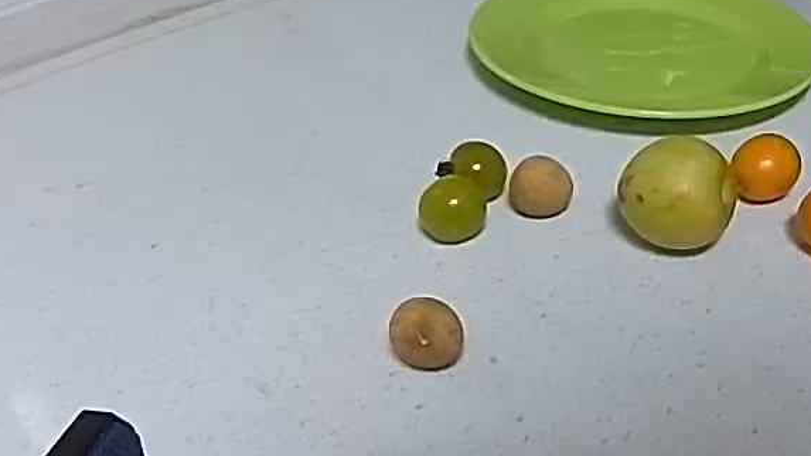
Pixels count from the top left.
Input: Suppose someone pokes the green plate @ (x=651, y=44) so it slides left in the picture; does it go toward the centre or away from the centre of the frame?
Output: Toward the centre.
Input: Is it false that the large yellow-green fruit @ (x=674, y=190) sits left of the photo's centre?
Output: Yes.
